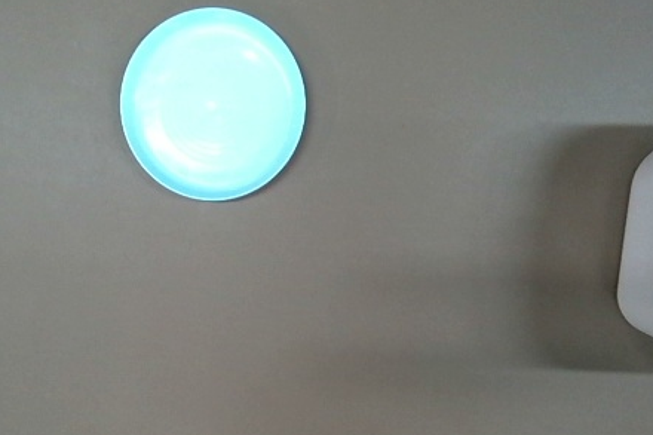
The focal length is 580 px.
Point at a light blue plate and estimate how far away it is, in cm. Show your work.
Pixel: (211, 86)
Endpoints: (212, 8), (212, 199)
Apparent span = 199 - 8 = 191 px
Physical span ≈ 18.5 cm
Distance from the camera = focal length × physical span / apparent span = 580 × 18.5 / 191 = 56.2 cm
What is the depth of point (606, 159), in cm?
58.3
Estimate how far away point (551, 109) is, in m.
0.577
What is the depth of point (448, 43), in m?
0.570
